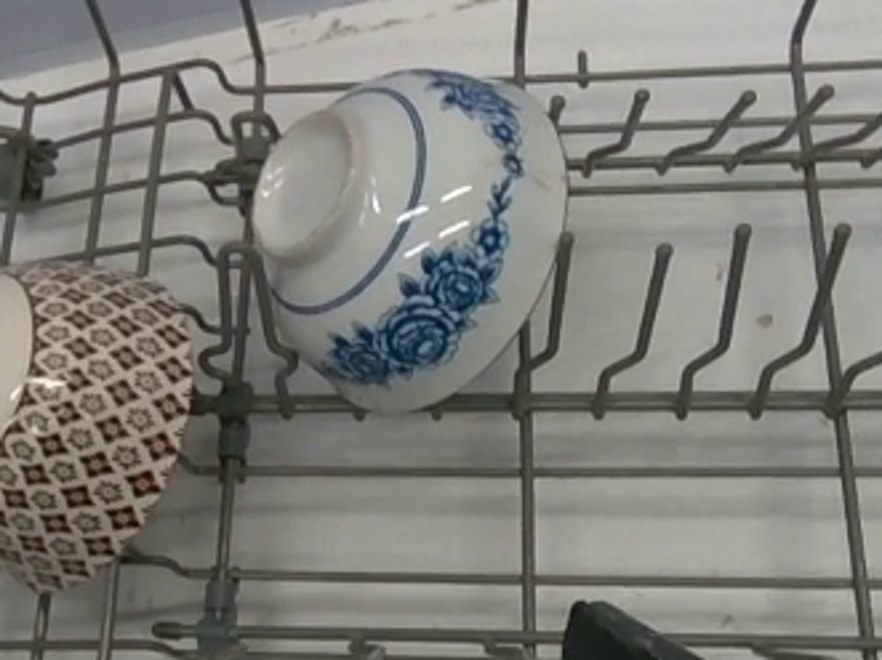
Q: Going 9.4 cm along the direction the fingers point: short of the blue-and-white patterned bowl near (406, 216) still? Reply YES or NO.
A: YES
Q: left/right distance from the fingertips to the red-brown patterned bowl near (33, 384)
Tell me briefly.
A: Best guess: 7.3 cm left.
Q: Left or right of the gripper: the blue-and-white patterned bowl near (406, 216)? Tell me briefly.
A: Right, that's it.
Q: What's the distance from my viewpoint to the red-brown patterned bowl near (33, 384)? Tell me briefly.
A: The camera is 29.7 cm from the red-brown patterned bowl near (33, 384).
